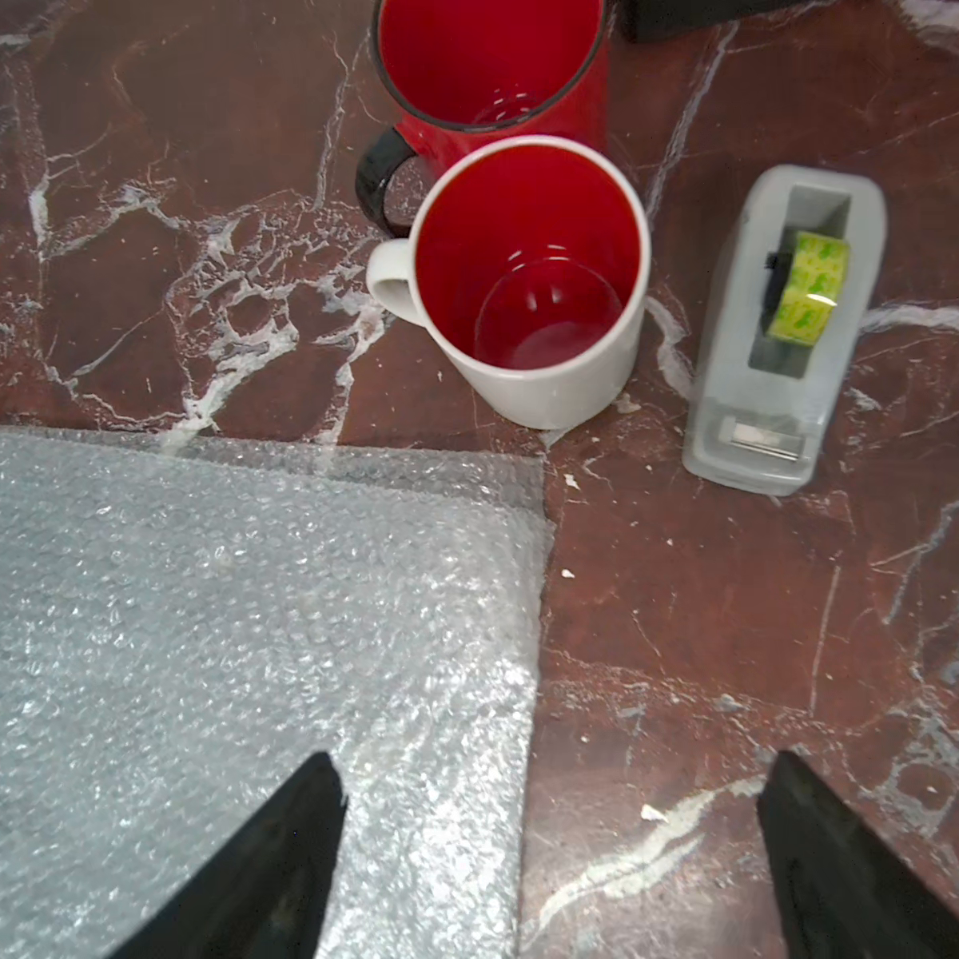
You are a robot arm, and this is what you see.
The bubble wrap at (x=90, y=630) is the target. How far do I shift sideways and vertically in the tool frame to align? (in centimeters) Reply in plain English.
Aligning the claw with the bubble wrap at (x=90, y=630) in the gripper's frame takes 23.5 centimeters left and 10.2 centimeters down.
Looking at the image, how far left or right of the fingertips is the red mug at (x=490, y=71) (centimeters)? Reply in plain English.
The lateral move that lines the hand up with the red mug at (x=490, y=71) is 3.0 centimeters left.
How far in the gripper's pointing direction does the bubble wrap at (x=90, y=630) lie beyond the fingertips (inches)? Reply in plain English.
The forward distance from the fingertips along the tool axis to the bubble wrap at (x=90, y=630) is 5.8 inches.
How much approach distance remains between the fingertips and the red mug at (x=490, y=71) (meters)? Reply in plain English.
Measured along the approach axis, the fingertips are short of the red mug at (x=490, y=71) by 0.239 meters.
